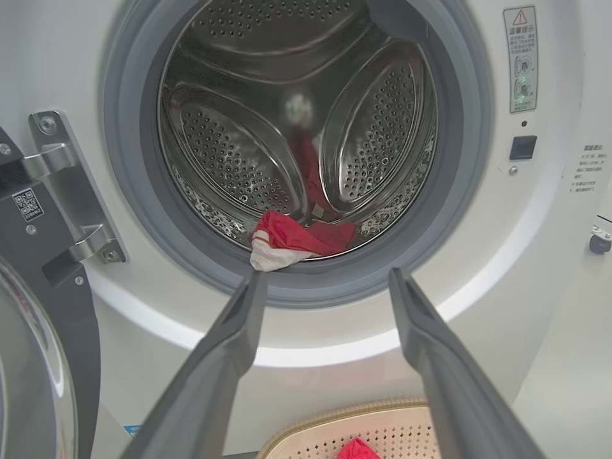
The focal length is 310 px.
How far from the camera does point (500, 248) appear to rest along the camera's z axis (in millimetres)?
308

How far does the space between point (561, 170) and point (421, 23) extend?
0.173 meters

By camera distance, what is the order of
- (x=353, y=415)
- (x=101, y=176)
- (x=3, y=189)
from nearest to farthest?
(x=3, y=189) → (x=101, y=176) → (x=353, y=415)

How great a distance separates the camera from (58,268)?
24.1 centimetres

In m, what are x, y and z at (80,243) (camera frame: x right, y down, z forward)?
(-0.182, 0.012, 0.258)

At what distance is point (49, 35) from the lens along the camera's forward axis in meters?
0.212

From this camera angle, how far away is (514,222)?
0.294 meters

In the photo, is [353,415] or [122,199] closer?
[122,199]

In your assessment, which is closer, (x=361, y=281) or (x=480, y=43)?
(x=480, y=43)

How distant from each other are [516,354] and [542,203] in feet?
0.768

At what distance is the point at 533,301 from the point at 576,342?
0.523 meters

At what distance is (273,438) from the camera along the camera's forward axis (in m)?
0.405

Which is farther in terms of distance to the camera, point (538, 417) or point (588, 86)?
point (538, 417)

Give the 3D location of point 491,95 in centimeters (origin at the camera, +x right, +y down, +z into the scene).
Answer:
(14.6, -10.5, 23.9)

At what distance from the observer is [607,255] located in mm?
975

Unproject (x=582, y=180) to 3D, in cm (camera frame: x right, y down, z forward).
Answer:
(24.2, -4.4, 25.5)

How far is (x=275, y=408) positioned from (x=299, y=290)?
0.168 metres

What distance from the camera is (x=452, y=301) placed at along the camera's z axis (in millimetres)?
333

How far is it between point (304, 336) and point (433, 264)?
0.166 m

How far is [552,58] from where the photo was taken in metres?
0.221

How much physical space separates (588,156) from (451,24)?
0.160m

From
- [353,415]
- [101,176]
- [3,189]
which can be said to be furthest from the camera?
[353,415]

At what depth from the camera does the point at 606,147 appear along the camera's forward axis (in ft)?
0.793
